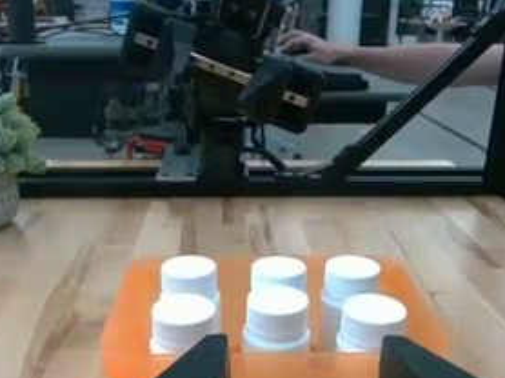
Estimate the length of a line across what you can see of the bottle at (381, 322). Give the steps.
Actual size ≈ 3.8 cm
Edge pixels: (342, 322), (405, 322)
Apparent size = 405 − 342 = 63 px
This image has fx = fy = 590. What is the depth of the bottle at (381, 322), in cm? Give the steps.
Distance = focal length × actual size / apparent size = 590 × 3.8 / 63 = 35.6 cm
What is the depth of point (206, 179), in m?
0.742
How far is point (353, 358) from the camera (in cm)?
33.0
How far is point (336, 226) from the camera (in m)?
0.646
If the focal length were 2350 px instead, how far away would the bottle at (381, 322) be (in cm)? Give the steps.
Distance = focal length × actual size / apparent size = 2350 × 3.8 / 63 = 141.7 cm
